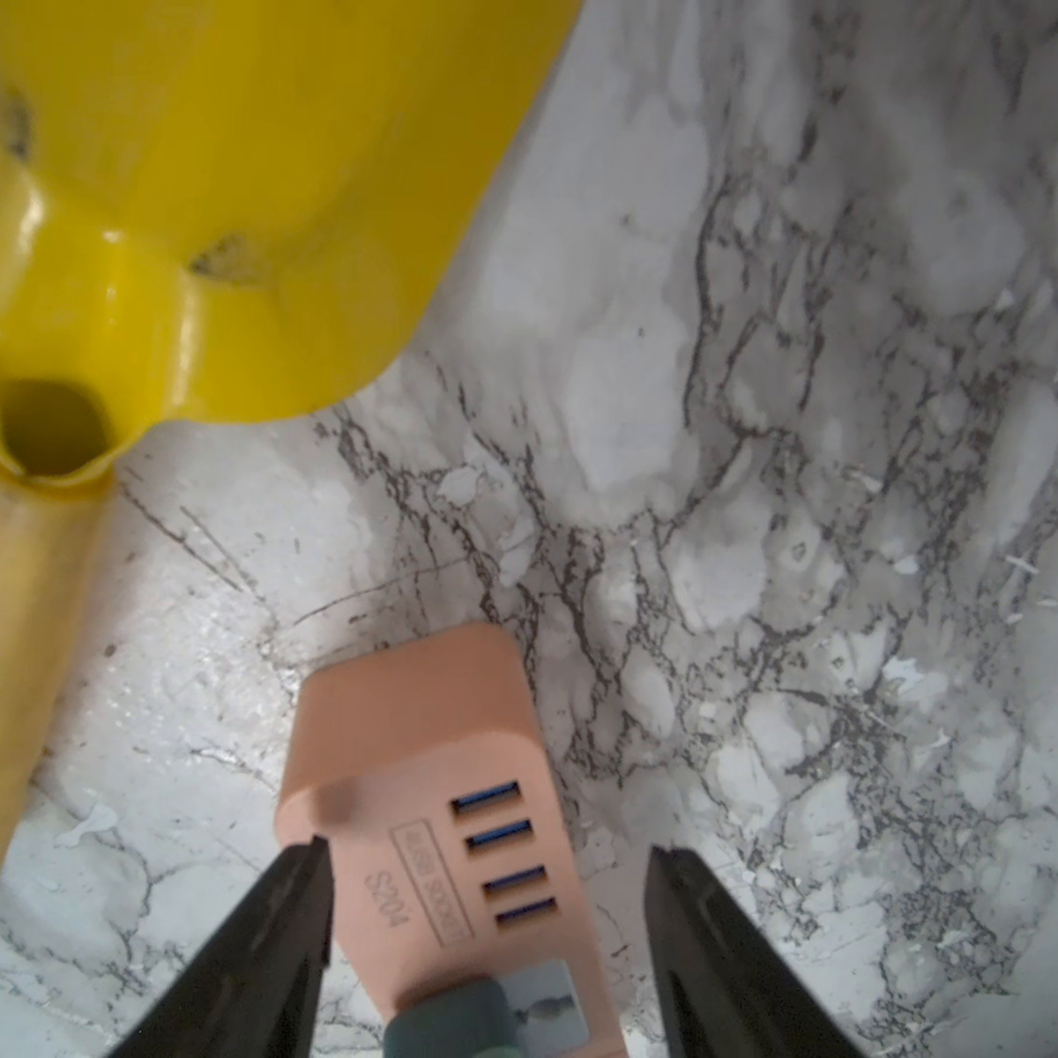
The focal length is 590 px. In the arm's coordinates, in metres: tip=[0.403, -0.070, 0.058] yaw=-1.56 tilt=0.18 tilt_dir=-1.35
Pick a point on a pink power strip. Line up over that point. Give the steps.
Pink power strip: at (428, 733)
Where the gripper would land: (472, 814)
Gap right in the picture: about -0.007 m
Gap up in the picture: about 0.015 m
Picture right, in the arm's axes = (cos(yaw), sin(yaw)) = (cos(-1.56), sin(-1.56)) = (0.011, -1.000)
Picture up, in the arm's axes = (-sin(yaw), cos(yaw)) = (1.000, 0.011)
Move = gap right * picture right + gap up * picture up = -0.007 * (0.011, -1.000) + 0.015 * (1.000, 0.011) = (0.015, 0.007) m
New position = tip + move = (0.403, -0.070) + (0.015, 0.007) = (0.418, -0.063) m
Length of the move = sqrt(0.015^2 + 0.007^2) = 0.017 m
Lined up before moving (within 0.02 m)? 0.017 < 0.02, so yes
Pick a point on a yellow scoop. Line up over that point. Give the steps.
Yellow scoop: at (179, 183)
Where the gripper would land: (472, 814)
Gap right in the picture: about -0.031 m
Gap up in the picture: about 0.091 m
Picture right, in the arm's axes = (cos(yaw), sin(yaw)) = (cos(-1.56), sin(-1.56)) = (0.011, -1.000)
Picture up, in the arm's axes = (-sin(yaw), cos(yaw)) = (1.000, 0.011)
Move = gap right * picture right + gap up * picture up = -0.031 * (0.011, -1.000) + 0.091 * (1.000, 0.011) = (0.091, 0.032) m
New position = tip + move = (0.403, -0.070) + (0.091, 0.032) = (0.494, -0.038) m
Length of the move = sqrt(0.091^2 + 0.032^2) = 0.096 m
Lined up before moving (within 0.02 m)? 0.096 >= 0.02, so no
